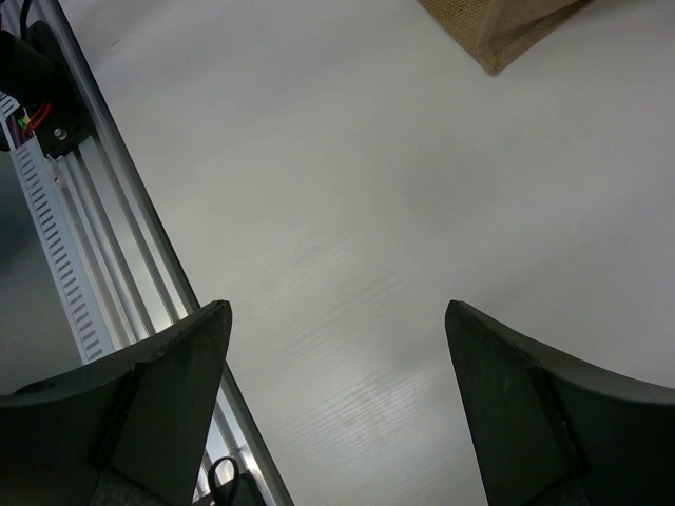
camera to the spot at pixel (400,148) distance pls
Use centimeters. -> Approximately 37.2 centimeters.
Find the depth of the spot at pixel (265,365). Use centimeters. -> Roughly 36.8 centimeters from the viewpoint.
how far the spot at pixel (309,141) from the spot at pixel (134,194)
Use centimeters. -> Approximately 20.7 centimeters.
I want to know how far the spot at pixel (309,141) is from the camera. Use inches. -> Approximately 15.7 inches.
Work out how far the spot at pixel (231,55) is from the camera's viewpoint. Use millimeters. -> Maybe 446 millimeters.
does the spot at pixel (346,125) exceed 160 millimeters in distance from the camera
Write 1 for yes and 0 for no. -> 1
